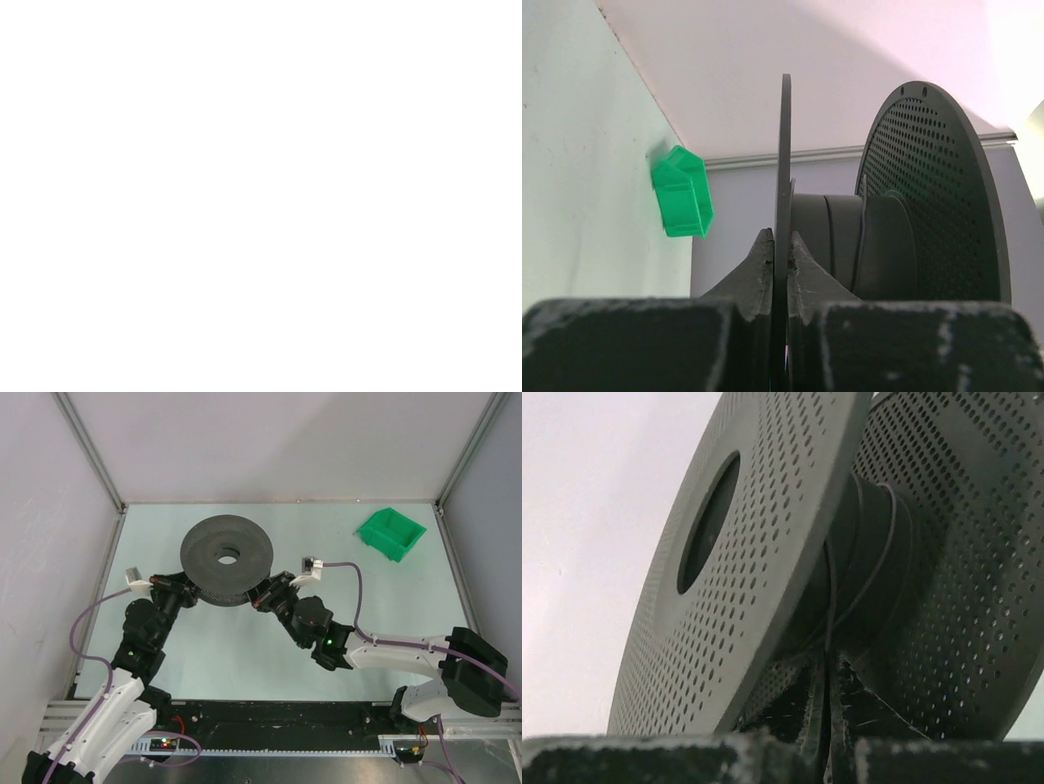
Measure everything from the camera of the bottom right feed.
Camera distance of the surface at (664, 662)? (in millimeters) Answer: Approx. 166 millimeters
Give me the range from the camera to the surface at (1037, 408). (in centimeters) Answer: Approx. 12.8 centimeters
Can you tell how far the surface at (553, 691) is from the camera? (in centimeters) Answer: Approx. 58.4 centimeters
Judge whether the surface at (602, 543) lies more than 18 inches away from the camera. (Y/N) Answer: Y
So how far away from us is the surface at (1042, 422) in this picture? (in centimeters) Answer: Approx. 12.5 centimeters
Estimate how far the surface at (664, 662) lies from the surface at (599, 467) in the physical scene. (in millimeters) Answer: Approx. 530 millimeters
